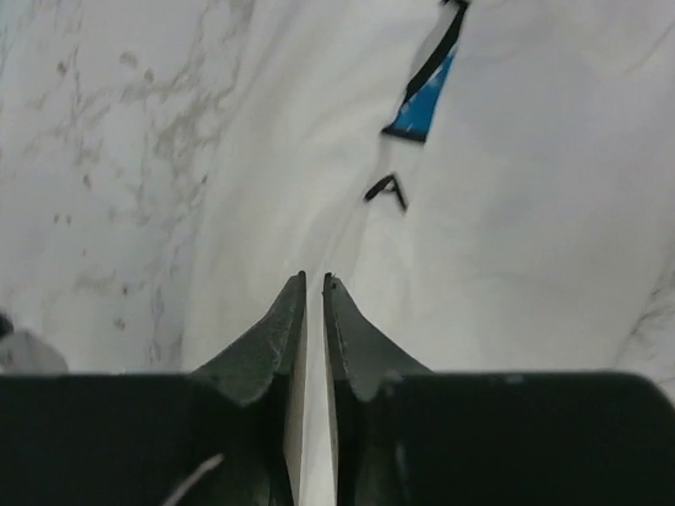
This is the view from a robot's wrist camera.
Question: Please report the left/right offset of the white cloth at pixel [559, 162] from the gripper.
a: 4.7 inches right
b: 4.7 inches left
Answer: a

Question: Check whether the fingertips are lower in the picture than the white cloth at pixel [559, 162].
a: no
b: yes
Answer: b

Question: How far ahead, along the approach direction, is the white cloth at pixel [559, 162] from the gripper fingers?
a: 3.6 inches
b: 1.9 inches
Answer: a

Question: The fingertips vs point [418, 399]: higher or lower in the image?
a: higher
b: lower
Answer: a

